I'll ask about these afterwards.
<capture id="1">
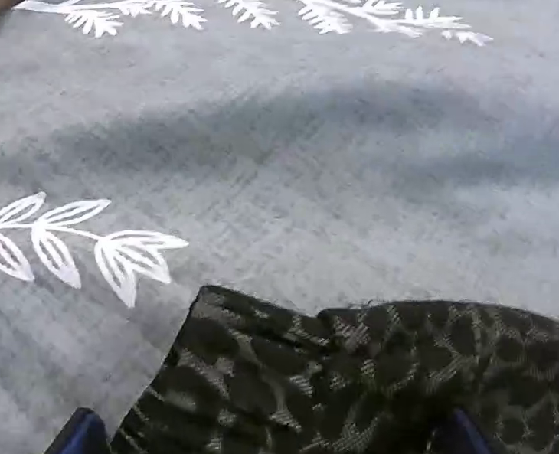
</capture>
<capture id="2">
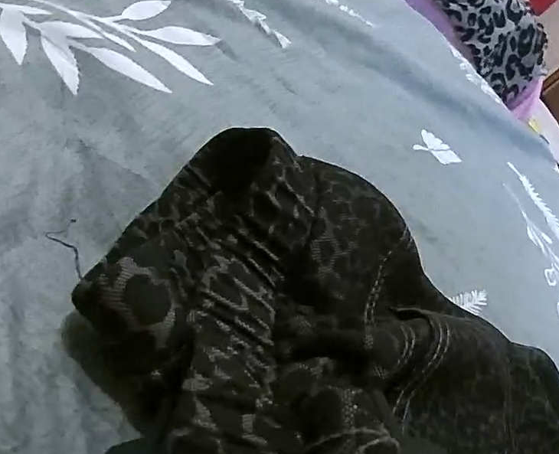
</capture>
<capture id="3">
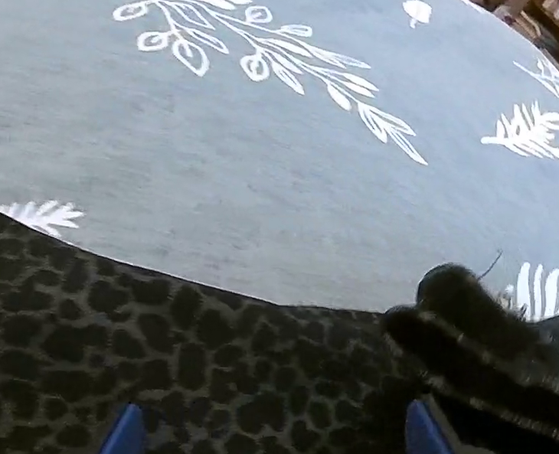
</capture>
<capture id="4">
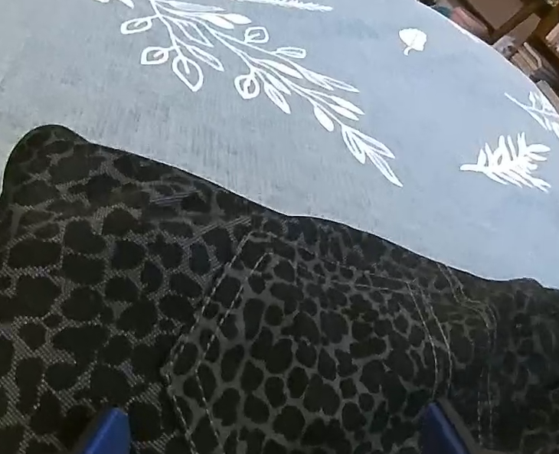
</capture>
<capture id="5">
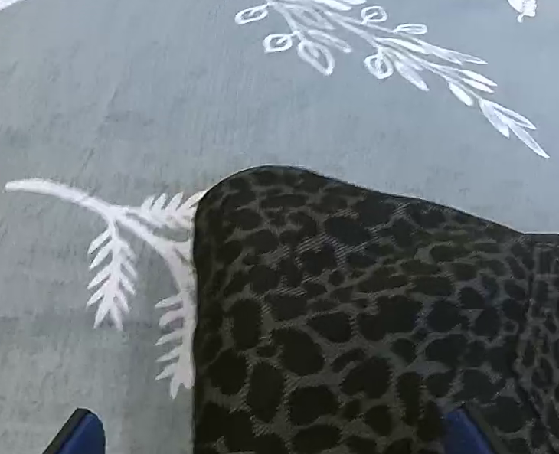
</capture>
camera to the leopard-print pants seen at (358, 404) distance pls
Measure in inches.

4.6

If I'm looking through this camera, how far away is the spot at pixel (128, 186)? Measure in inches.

8.0

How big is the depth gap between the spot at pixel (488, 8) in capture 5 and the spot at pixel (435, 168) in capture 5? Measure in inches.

8.6

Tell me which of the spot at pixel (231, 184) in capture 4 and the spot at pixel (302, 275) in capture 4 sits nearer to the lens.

spot at pixel (302, 275) in capture 4

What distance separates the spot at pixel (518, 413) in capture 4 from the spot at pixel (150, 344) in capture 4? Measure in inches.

5.7

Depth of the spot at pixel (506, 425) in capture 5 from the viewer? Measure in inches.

4.6

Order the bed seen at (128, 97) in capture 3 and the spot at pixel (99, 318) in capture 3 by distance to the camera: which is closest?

spot at pixel (99, 318) in capture 3

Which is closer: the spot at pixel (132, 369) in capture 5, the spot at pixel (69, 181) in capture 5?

spot at pixel (132, 369) in capture 5

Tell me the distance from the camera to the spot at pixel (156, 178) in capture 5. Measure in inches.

8.3

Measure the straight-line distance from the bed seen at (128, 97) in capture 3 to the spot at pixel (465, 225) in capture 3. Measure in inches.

9.3

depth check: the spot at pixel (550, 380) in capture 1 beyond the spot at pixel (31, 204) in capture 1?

no

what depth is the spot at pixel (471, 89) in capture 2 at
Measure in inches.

22.5

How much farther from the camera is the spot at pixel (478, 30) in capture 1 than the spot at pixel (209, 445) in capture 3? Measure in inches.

2.8

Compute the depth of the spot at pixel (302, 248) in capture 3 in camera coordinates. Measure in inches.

9.3

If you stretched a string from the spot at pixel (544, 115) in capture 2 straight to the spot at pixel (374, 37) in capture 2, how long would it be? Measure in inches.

85.9

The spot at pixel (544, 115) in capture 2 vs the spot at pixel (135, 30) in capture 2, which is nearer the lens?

spot at pixel (135, 30) in capture 2

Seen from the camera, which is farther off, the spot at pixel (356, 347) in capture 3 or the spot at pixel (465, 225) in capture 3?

spot at pixel (465, 225) in capture 3

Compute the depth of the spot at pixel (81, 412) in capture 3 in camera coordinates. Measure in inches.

4.7

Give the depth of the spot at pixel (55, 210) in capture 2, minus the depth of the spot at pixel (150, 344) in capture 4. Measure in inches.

1.4

